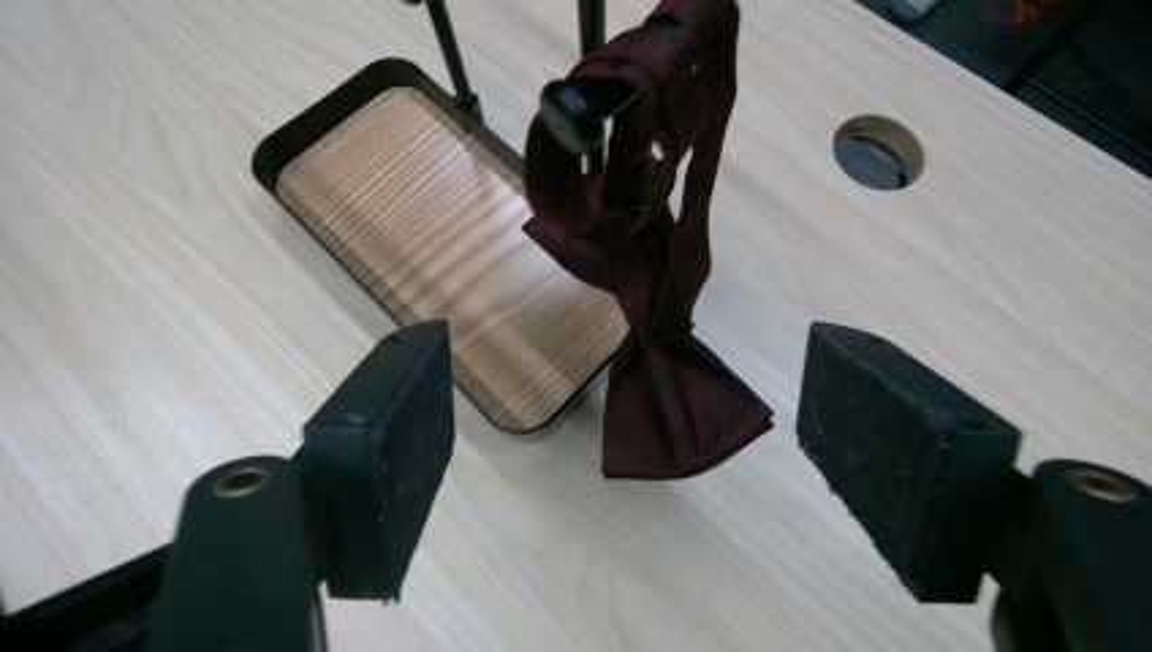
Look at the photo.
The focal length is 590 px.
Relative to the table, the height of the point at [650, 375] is 7.6cm.
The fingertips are 16.1cm off the table.
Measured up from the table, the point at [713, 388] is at 7.9cm.
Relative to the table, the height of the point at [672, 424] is 7.8cm.
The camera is 26.9cm above the table.
